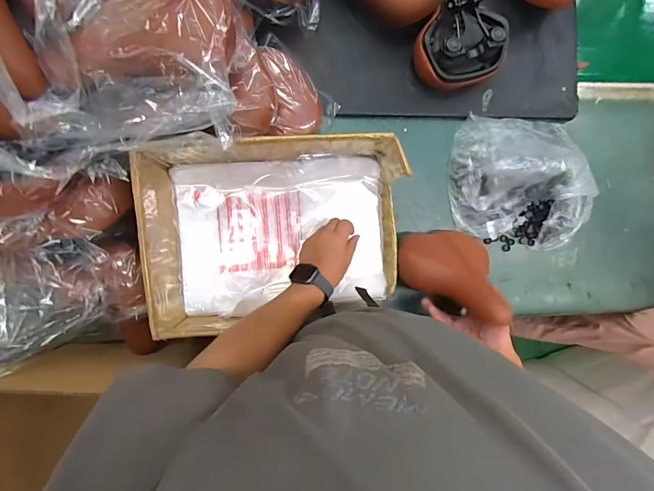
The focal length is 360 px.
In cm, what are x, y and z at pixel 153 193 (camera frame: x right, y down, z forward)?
(-27.8, -8.4, 57.7)

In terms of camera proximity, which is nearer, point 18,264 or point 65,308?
point 18,264

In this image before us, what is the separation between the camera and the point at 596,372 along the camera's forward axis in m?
1.289

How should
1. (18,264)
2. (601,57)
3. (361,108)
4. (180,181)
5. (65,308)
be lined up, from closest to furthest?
1. (18,264)
2. (65,308)
3. (180,181)
4. (361,108)
5. (601,57)

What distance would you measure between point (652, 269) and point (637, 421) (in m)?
0.532

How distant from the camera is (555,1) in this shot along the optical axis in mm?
747

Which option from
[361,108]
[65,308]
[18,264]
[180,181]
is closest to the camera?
[18,264]

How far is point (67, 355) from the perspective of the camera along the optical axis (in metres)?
0.643

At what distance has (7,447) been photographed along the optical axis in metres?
0.525

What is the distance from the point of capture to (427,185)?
0.801 metres

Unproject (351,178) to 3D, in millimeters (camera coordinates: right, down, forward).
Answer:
(49, -134, 715)

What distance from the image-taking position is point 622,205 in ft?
2.709

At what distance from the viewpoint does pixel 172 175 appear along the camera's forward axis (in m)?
0.673

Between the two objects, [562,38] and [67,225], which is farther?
[562,38]

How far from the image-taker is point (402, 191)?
0.792 metres

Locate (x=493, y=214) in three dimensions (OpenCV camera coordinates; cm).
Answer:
(36.4, -6.7, 78.4)

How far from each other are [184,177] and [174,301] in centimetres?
23.4

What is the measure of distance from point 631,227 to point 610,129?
23.0 cm

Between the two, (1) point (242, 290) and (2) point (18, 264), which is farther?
(1) point (242, 290)

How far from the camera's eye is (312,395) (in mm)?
239

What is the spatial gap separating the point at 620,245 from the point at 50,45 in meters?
1.097

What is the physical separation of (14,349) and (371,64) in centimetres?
82.5

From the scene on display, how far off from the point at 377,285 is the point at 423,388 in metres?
0.456
